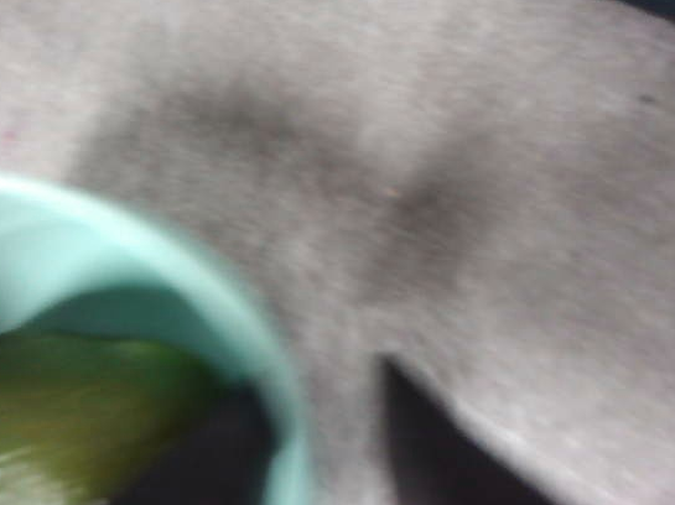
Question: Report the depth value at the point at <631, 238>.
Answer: roughly 120 millimetres

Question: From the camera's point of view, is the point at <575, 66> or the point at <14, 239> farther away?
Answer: the point at <14, 239>

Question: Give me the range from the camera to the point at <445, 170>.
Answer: roughly 127 millimetres

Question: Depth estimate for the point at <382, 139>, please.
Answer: roughly 129 millimetres

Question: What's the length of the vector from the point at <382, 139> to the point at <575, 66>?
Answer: roughly 43 millimetres

